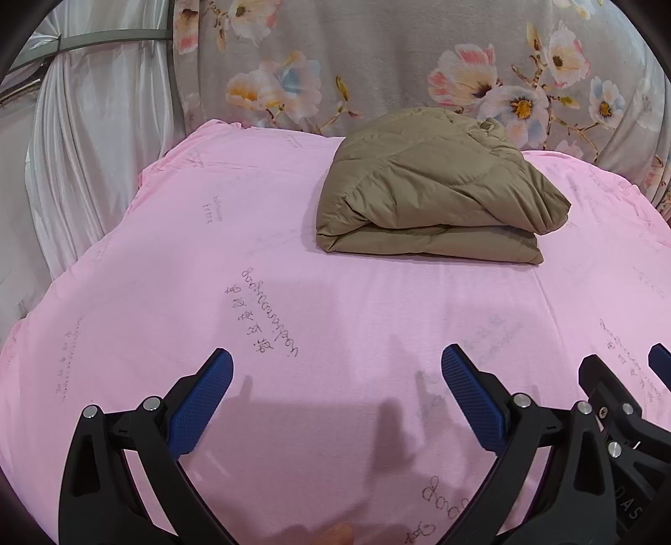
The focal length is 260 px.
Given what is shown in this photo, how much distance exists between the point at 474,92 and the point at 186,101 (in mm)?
748

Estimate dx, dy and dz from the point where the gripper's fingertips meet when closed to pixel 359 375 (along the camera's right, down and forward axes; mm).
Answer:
(15, 28, 20)

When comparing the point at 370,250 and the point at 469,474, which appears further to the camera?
the point at 370,250

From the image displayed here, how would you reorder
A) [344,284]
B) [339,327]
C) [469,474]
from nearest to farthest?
[469,474], [339,327], [344,284]

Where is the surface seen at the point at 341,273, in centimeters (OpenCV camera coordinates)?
(0.6, 0.0, 22.5)

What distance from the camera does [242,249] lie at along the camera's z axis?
265 millimetres

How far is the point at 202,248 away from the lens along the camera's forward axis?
0.886 ft

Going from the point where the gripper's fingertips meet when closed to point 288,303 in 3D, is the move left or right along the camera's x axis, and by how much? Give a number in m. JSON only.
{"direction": "left", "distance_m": 0.037}

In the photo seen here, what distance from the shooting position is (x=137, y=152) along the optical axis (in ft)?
1.414

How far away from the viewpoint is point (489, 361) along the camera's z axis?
0.144 metres

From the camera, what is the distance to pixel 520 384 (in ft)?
0.412

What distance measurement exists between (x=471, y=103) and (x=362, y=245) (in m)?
0.557

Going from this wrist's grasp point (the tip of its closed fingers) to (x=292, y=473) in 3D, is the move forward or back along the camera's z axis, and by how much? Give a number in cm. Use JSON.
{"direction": "back", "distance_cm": 2.6}

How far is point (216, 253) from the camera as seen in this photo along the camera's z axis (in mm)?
263

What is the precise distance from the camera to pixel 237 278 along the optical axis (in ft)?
0.748

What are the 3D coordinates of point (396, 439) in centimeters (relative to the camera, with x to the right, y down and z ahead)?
(3.3, 9.0, 11.6)

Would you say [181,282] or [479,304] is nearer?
[479,304]

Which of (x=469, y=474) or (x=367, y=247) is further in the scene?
(x=367, y=247)

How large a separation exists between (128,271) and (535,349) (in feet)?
1.388

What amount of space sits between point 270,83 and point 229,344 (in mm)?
664

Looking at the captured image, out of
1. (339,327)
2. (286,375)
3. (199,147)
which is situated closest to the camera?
(286,375)

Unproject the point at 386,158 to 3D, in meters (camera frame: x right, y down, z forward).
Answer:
(0.050, -0.112, 0.230)

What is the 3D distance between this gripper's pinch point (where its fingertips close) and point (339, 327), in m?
0.050

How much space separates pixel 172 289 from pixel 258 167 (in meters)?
0.307

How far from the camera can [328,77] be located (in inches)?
19.66

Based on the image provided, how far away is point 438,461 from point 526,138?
766 mm

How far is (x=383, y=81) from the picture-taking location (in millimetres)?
486
